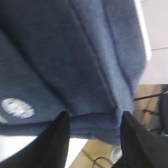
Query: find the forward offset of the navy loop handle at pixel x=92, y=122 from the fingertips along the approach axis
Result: Close to 0.9 cm.
